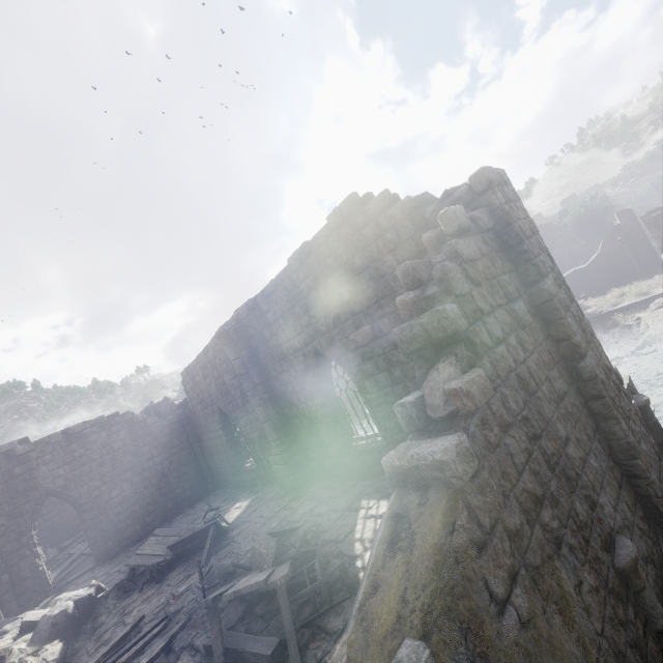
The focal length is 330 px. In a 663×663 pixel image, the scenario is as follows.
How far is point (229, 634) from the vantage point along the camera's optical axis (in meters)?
5.67

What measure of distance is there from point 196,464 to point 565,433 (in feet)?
64.7

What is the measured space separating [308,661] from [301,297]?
7.81 metres

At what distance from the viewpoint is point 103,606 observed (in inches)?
394

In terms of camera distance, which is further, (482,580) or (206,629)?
(206,629)

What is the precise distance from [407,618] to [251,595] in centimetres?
621

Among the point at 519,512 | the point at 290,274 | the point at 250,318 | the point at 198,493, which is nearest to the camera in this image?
the point at 519,512

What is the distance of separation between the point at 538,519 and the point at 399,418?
172 centimetres

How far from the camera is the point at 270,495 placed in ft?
42.7

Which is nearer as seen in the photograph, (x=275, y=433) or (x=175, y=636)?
(x=175, y=636)

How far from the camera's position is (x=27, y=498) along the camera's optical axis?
1488cm

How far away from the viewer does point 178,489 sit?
18547 mm

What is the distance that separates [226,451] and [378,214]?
571 inches

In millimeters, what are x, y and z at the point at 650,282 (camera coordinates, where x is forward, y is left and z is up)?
(29578, -28423, 4391)

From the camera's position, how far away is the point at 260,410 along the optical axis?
12.6 metres

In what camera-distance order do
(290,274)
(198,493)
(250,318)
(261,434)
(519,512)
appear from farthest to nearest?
1. (198,493)
2. (261,434)
3. (250,318)
4. (290,274)
5. (519,512)

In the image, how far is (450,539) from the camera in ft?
8.68

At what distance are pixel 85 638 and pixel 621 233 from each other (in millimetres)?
48997

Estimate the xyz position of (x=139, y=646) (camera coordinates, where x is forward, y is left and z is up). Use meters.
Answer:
(6.89, 3.99, -6.55)

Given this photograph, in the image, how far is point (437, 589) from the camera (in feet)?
8.02

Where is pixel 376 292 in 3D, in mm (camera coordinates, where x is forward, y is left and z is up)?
(8195, -1114, 960)

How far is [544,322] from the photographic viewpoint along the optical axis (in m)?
5.69

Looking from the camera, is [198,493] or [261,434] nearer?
[261,434]
